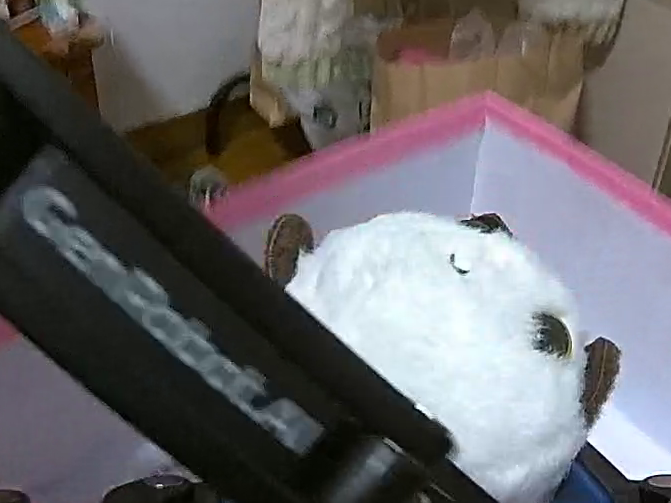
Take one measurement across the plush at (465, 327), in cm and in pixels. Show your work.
Physical size ≈ 5.7 cm
Edges: (363, 224), (582, 446)
Apparent size = √((582 - 363)² + (446 - 224)²) = 312 px
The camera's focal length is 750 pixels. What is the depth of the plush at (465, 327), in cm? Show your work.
Distance = focal length · physical size / apparent size = 750 · 5.7 / 312 = 13.7 cm
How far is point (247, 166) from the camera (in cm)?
151.7
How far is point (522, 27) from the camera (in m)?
1.041
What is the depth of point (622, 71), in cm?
115.1
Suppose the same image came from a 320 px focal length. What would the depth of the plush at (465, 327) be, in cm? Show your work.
Distance = focal length · physical size / apparent size = 320 · 5.7 / 312 = 5.8 cm
